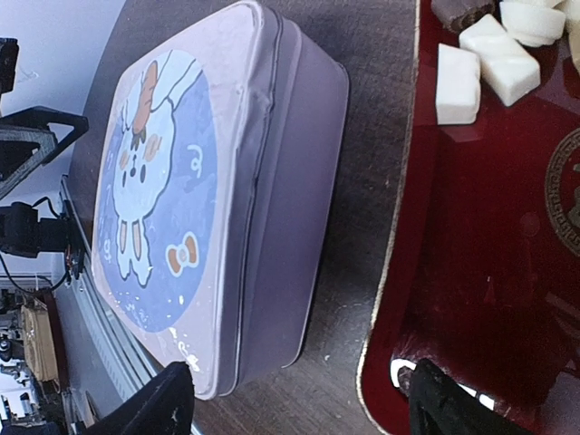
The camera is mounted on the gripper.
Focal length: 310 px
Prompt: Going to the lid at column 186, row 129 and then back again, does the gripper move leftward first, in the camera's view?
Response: yes

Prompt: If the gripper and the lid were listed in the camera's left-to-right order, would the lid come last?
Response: no

